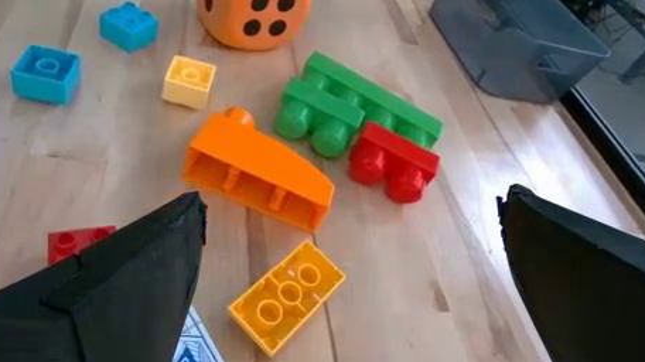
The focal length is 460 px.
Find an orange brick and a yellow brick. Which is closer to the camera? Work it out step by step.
Orange brick: at (258, 171), depth ≈ 28.4 cm
Yellow brick: at (287, 296), depth ≈ 24.8 cm
Depths: 24.8 < 28.4
Answer: yellow brick
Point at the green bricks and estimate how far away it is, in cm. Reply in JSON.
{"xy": [354, 108], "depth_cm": 35.9}
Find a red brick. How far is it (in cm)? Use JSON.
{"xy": [395, 163], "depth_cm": 34.4}
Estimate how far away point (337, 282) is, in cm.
26.0
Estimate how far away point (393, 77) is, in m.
0.475
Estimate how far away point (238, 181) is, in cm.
30.3
